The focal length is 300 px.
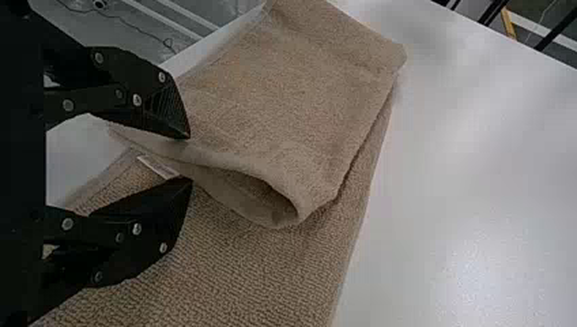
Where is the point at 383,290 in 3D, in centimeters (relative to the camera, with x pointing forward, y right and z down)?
(19.2, 5.9, 8.4)

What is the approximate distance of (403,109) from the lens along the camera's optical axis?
0.335m

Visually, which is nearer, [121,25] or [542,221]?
[542,221]

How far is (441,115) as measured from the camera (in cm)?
35.1

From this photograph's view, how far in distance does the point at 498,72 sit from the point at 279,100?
1.365ft

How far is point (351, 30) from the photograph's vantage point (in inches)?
14.37

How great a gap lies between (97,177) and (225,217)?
84 mm

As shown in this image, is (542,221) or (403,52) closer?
(542,221)

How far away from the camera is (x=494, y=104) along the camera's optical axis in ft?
1.336

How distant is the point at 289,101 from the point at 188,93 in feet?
0.299

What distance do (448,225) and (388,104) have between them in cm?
14.9

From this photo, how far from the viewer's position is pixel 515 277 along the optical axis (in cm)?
22.9

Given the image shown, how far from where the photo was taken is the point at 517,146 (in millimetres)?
355

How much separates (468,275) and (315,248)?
4.74 inches

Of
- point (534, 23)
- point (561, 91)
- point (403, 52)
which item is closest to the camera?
point (403, 52)

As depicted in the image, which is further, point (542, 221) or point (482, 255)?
point (542, 221)

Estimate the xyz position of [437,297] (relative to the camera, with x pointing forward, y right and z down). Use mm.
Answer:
(199, 98, 92)

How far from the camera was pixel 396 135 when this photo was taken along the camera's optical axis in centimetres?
30.1

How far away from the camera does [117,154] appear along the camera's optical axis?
0.658 feet

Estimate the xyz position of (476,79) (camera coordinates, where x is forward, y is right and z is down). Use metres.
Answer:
(0.444, 0.279, -0.125)

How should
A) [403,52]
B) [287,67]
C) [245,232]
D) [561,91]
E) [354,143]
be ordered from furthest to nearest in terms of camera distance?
[561,91] > [403,52] > [287,67] > [354,143] > [245,232]

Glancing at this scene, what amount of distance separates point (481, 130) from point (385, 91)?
0.131 metres

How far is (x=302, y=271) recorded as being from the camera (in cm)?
18.6
